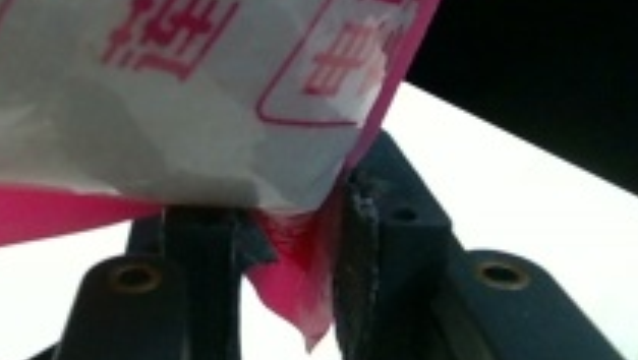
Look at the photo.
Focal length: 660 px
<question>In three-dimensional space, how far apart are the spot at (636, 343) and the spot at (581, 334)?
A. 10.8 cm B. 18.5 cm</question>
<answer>B</answer>
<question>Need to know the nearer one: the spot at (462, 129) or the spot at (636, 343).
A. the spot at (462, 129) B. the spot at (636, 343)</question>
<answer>B</answer>
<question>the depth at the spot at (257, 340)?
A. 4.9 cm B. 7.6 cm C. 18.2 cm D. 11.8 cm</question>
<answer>C</answer>
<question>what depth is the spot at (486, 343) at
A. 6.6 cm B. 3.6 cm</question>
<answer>A</answer>
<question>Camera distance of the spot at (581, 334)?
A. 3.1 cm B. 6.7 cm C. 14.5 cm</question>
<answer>B</answer>
